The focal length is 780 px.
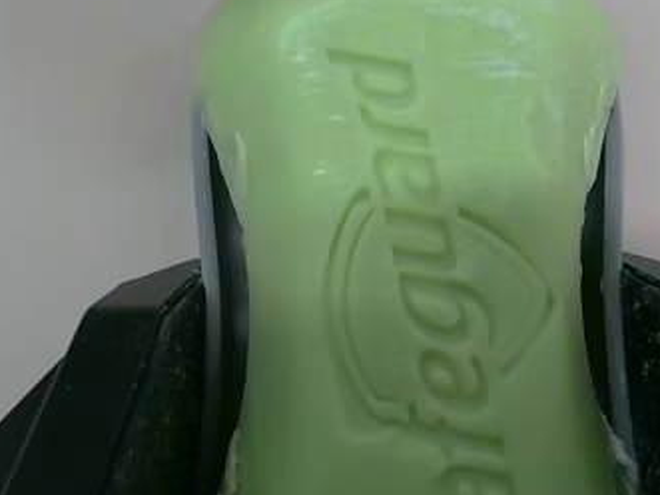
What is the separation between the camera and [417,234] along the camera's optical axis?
76 mm

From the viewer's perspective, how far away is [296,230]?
78 millimetres

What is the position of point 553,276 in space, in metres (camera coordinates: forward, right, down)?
(0.080, 0.023, 0.003)

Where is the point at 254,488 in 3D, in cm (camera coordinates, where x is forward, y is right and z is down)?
(7.5, -0.7, 2.3)

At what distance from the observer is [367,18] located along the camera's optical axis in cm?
8.3

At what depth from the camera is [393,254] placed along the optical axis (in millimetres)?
76

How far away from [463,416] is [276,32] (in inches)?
1.75

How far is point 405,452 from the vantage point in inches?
2.78

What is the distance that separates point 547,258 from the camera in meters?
0.08

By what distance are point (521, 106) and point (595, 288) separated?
23 millimetres

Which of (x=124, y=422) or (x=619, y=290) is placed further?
(x=619, y=290)

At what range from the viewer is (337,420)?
72mm

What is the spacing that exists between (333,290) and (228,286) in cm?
1.6

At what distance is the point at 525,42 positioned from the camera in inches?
3.29

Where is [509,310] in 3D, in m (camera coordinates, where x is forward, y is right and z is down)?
(0.076, 0.017, 0.006)

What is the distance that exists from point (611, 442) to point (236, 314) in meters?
0.04

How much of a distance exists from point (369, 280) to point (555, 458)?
0.02 meters

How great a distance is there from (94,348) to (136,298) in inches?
0.45

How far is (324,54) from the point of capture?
0.270 feet
